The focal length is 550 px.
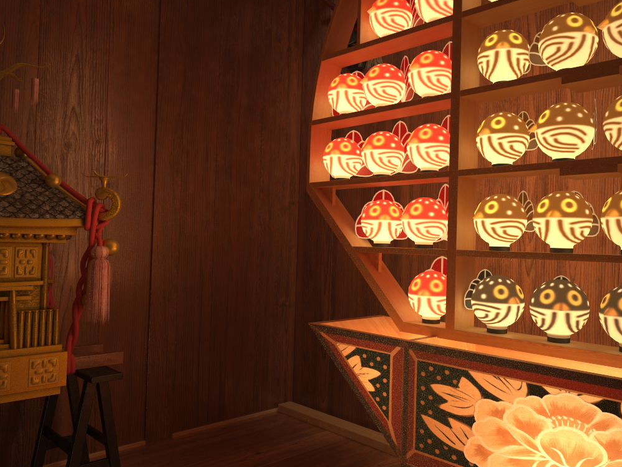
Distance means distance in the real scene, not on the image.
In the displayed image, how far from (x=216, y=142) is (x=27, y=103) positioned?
80 cm

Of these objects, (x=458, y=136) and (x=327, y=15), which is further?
(x=327, y=15)

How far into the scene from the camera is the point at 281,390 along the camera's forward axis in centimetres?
289

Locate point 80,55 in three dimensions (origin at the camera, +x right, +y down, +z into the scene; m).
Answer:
(-0.89, -0.69, 2.21)

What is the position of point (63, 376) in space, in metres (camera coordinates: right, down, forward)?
(-0.73, 0.43, 1.70)

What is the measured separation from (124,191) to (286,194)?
857 mm

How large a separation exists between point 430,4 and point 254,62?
135 centimetres

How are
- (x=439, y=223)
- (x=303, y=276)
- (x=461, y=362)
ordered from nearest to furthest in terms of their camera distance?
(x=461, y=362) → (x=439, y=223) → (x=303, y=276)

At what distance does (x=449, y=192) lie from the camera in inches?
59.6

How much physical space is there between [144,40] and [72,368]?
4.51 ft

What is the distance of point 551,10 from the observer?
6.39 feet

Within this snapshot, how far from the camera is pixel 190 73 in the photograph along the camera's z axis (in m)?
2.53

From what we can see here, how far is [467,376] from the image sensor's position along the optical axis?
131 cm

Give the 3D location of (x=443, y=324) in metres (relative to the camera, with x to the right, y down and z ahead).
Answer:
(0.38, 0.26, 1.58)

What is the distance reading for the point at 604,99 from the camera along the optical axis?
5.89 feet

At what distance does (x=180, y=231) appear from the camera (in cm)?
250

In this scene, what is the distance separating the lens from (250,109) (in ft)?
9.01

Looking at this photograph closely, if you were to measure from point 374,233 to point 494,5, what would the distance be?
28.7 inches

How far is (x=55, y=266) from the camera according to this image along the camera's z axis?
216cm

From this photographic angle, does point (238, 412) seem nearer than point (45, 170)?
No

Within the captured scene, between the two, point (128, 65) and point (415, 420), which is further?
point (128, 65)

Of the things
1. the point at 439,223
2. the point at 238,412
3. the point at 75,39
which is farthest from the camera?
the point at 238,412

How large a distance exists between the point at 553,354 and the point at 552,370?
0.14m
